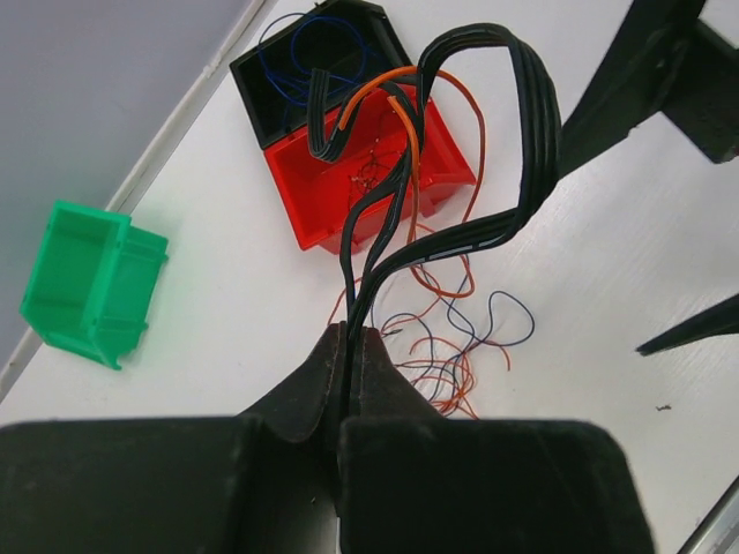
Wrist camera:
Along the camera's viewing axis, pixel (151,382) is 21.8in out.
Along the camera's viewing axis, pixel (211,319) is 21.3in out.
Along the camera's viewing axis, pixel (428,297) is 18.5in out.
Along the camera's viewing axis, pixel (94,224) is 21.7in out.
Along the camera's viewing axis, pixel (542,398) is 16.7in out.
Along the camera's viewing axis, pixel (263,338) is 20.4in out.
